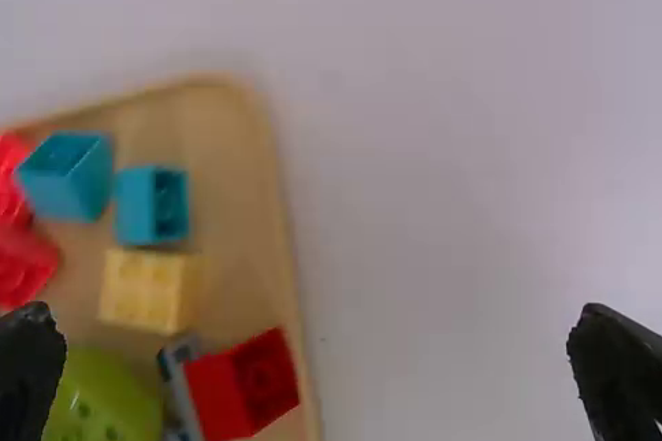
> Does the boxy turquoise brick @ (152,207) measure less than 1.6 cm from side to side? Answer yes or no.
No
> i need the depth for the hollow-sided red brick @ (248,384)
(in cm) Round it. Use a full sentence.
Measured from the camera, the hollow-sided red brick @ (248,384) is 20 cm away.
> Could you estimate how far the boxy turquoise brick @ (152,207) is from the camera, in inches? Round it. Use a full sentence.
The distance from the camera to the boxy turquoise brick @ (152,207) is 9 in.
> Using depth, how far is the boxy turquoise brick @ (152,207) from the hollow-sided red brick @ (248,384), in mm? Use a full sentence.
The boxy turquoise brick @ (152,207) and the hollow-sided red brick @ (248,384) sit about 79 mm from each other.
